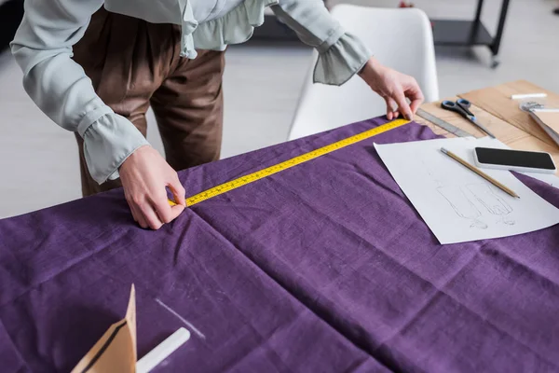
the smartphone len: 0.16 m
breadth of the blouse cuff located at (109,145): 0.12 m
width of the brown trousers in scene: 0.40 m
